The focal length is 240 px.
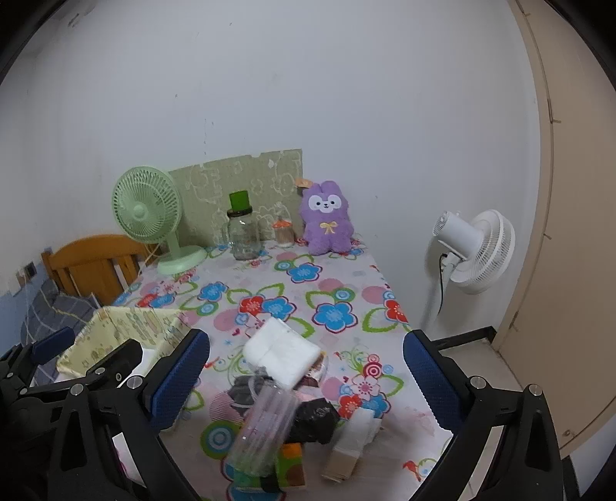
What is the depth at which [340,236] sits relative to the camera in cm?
62.3

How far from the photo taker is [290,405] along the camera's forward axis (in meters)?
0.214

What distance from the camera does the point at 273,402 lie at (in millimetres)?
209

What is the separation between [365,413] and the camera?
0.225 meters

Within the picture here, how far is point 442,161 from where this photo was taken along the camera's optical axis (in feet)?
2.161

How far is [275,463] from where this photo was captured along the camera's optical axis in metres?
0.174

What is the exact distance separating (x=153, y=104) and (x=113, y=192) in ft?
1.151

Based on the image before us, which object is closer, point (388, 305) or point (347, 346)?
point (347, 346)

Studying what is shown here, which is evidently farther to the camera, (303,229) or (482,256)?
(303,229)

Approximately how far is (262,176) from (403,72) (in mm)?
578

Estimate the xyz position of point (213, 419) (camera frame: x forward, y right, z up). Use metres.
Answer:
(0.242, -0.119, -0.201)

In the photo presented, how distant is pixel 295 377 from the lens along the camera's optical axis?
26.1cm

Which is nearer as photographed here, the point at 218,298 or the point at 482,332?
the point at 218,298

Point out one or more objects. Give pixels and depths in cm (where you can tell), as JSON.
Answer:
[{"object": "white towel", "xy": [281, 353], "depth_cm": 28.4}, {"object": "tabletop", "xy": [339, 293], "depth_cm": 47.4}, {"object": "clear bottle", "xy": [266, 432]}]

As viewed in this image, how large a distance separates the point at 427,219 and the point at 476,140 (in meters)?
0.380

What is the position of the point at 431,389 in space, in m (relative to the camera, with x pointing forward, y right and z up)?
(0.078, 0.052, -0.051)

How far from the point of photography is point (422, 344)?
0.305 ft

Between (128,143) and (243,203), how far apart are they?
536 millimetres
